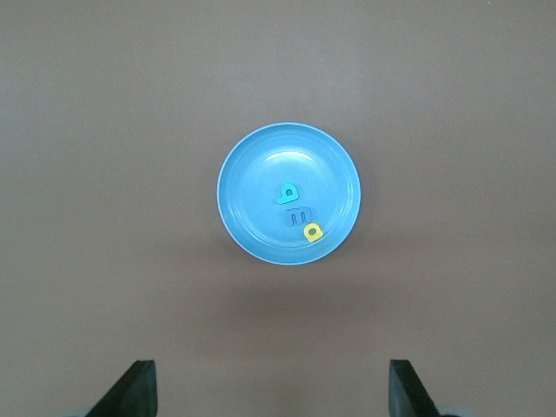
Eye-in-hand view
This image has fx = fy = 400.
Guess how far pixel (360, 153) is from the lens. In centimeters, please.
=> 55.4 centimeters
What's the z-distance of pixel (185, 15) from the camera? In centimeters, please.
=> 54.2 centimeters
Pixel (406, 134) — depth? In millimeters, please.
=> 546 millimeters
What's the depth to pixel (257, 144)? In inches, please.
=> 21.6 inches
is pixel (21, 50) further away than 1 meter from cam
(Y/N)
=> N
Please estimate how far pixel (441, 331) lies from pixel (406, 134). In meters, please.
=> 0.303 meters
